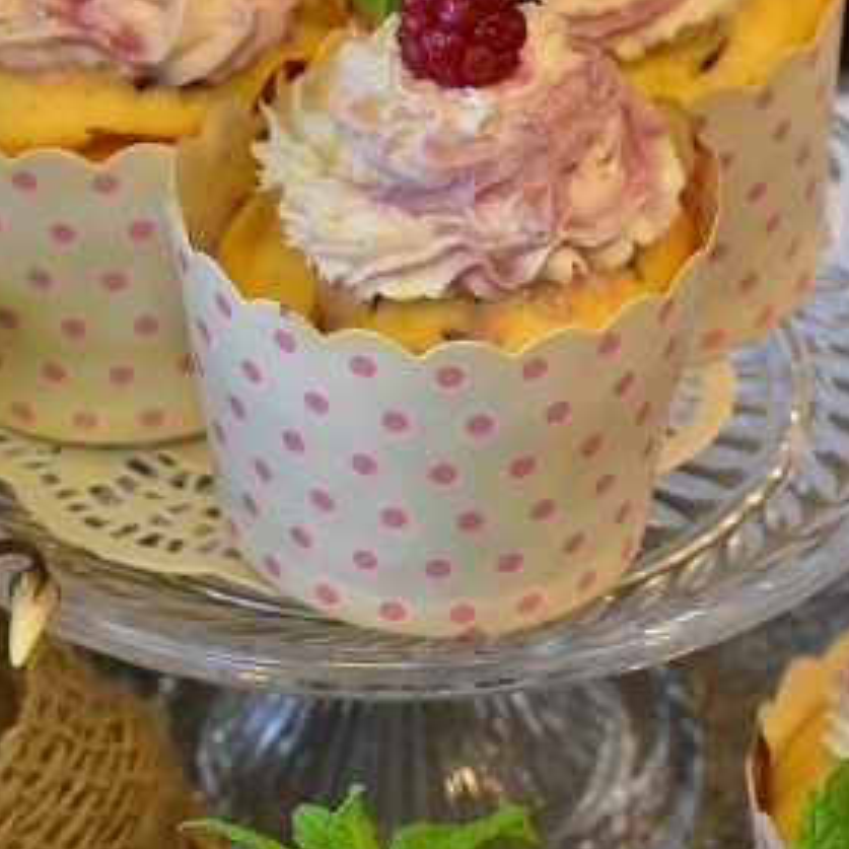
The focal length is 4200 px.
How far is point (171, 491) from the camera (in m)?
0.62
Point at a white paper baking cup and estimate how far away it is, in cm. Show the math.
Location: (421, 436)
Endpoints: (196, 345), (646, 527)
Size in the image = √((646 − 196)² + (527 − 345)²) = 485 px
Actual size ≈ 6.5 cm
Depth = focal length × actual size / size in the image = 4200 × 6.5 / 485 = 56.3 cm
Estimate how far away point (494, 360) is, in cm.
54.3
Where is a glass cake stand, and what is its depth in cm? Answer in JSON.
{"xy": [570, 674], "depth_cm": 57.1}
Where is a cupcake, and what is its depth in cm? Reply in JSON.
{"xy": [439, 293], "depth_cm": 55.2}
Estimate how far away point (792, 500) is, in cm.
60.0
